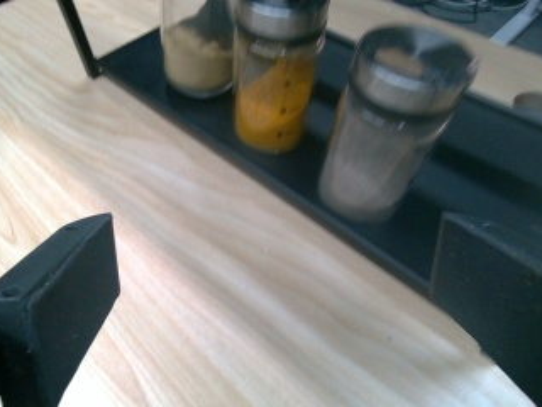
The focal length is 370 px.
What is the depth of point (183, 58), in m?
0.287
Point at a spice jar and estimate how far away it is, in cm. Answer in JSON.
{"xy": [280, 24], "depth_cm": 20.2}
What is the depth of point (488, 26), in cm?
170.3
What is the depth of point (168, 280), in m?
0.223
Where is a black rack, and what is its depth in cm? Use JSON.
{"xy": [507, 173], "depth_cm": 26.9}
